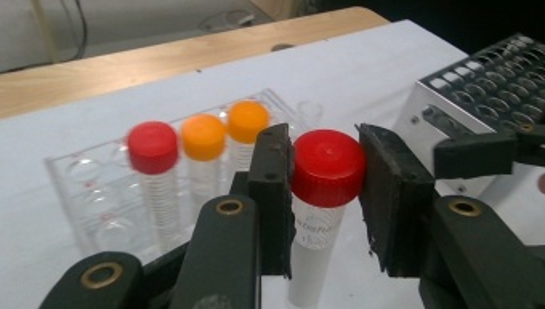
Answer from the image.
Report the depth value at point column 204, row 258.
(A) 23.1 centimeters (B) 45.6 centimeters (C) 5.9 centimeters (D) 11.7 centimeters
(C)
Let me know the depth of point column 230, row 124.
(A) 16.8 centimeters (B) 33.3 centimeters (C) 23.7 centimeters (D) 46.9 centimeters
(A)
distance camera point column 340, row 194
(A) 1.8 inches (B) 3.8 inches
(B)
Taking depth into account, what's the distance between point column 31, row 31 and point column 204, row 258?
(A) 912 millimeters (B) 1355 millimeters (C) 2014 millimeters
(C)
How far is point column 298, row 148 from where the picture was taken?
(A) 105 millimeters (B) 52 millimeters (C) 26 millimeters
(A)
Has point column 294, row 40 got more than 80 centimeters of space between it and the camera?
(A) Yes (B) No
(B)
